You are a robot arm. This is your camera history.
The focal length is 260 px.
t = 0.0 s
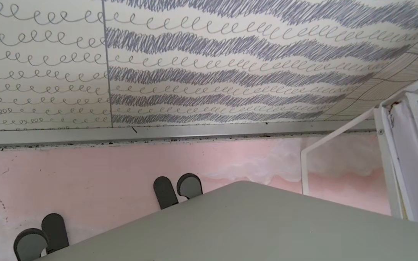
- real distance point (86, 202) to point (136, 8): 0.26 m
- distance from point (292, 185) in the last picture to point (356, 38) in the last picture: 0.24 m
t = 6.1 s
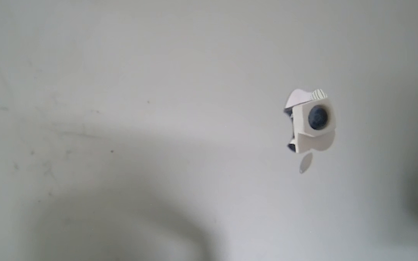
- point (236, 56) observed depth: 0.12 m
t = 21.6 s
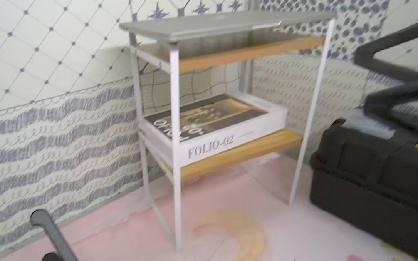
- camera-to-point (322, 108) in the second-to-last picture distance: 0.14 m
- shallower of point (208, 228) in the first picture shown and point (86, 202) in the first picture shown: Point (208, 228) in the first picture shown
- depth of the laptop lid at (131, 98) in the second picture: 0.10 m
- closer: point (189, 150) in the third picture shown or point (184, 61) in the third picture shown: Point (184, 61) in the third picture shown
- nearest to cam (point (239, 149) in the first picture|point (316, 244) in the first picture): Point (316, 244) in the first picture
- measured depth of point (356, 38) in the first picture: 0.37 m
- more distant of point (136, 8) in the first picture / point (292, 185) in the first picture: Point (292, 185) in the first picture
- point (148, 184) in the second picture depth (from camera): 0.10 m
